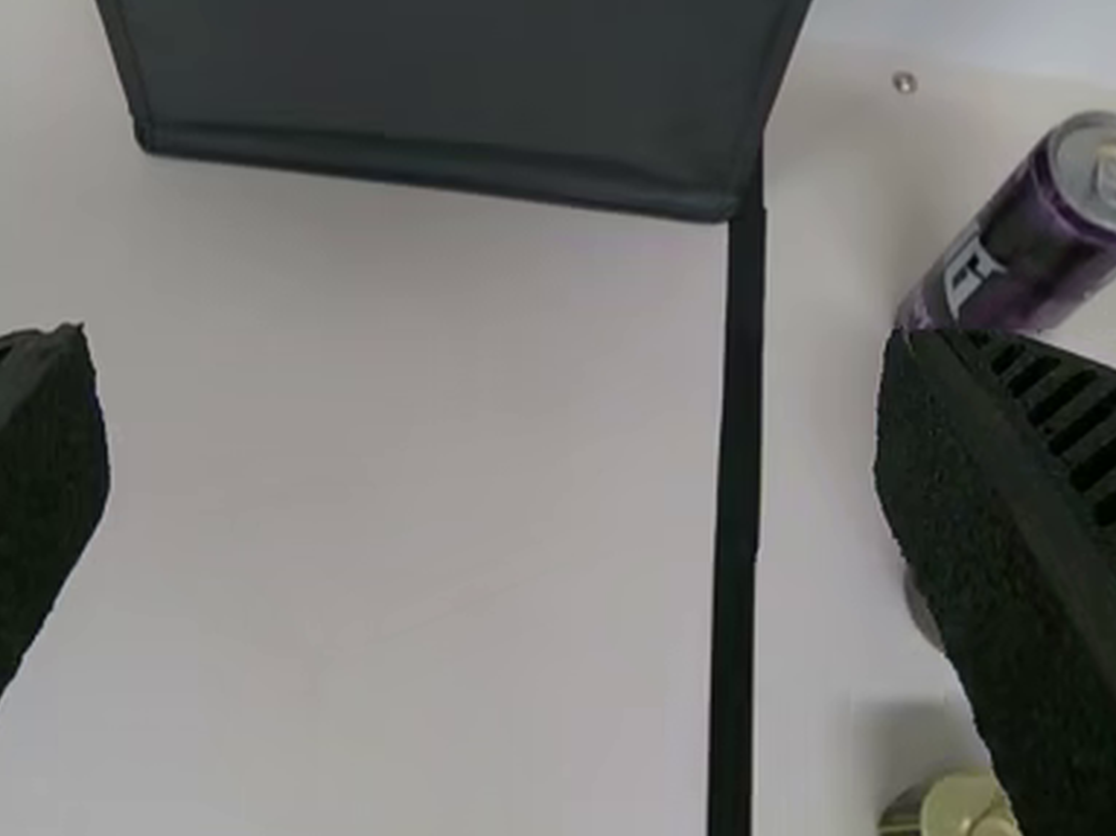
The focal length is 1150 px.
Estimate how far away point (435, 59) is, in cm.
46.7
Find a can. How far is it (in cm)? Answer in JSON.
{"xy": [1047, 225], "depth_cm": 42.6}
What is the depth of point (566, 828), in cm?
43.7
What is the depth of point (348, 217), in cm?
54.6
